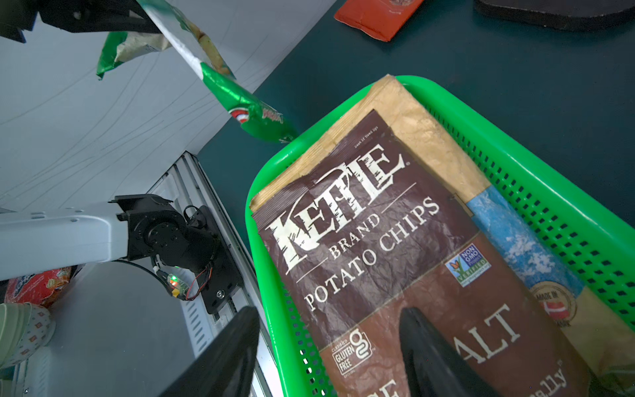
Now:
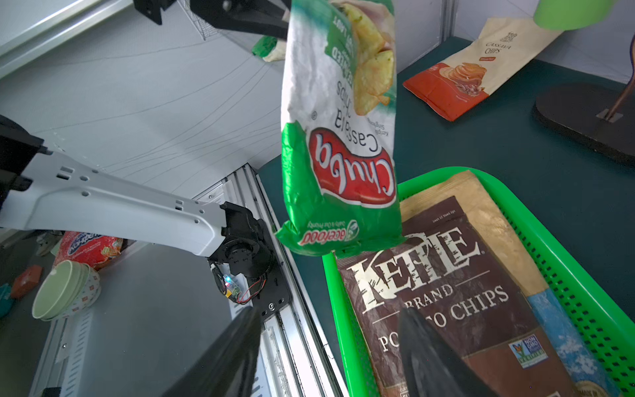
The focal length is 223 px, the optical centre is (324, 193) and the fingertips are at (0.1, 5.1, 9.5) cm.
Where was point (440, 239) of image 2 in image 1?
[360, 164]
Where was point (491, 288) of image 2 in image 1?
[419, 203]
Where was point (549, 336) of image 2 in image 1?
[494, 242]
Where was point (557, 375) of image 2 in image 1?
[505, 284]
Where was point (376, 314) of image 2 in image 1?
[299, 271]
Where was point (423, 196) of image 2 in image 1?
[344, 122]
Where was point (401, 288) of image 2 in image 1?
[324, 234]
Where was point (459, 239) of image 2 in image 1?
[381, 157]
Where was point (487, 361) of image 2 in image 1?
[423, 290]
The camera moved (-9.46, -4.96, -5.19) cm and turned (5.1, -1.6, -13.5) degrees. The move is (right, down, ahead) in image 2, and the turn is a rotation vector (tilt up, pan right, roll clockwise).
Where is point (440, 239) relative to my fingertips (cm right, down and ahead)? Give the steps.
In image 1: (360, 164)
Lens distortion: small
Corrected for the turn = (360, 164) rotated by (-5.1, 1.6, 13.5) degrees = (370, 194)
Parallax in x = 370 - 440 = -70 px
Pixels from centre = 370 - 324 = 46 px
Depth = (focal length × move right - pixels from centre × move ahead) / parallax = (223 × (-9.46) - 46 × (-5.19)) / (-70) = (-2109.58 - (-238.74)) / (-70) = -1870.84 / (-70) = 26.7 cm
Right of the camera ≈ 13.8 cm
Down from the camera ≈ 5.2 cm
Offset = (right, down, depth) - fingertips = (13.8, 5.2, 26.7) - (0.1, 5.1, 9.5) = (13.7, 0.1, 17.2) cm
Between the fingers? no
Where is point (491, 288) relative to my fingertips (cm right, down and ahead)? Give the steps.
In image 1: (419, 203)
Lens distortion: small
Corrected for the turn = (419, 203) rotated by (-5.1, 1.6, 13.5) degrees = (420, 246)
Parallax in x = 420 - 491 = -71 px
Pixels from centre = 420 - 324 = 96 px
Depth = (focal length × move right - pixels from centre × move ahead) / parallax = (223 × (-9.46) - 96 × (-5.19)) / (-71) = (-2109.58 - (-498.24)) / (-71) = -1611.34 / (-71) = 22.7 cm
Right of the camera ≈ 17.0 cm
Down from the camera ≈ 9.1 cm
Offset = (right, down, depth) - fingertips = (17.0, 9.1, 22.7) - (0.1, 5.1, 9.5) = (16.9, 4.0, 13.2) cm
Between the fingers? no
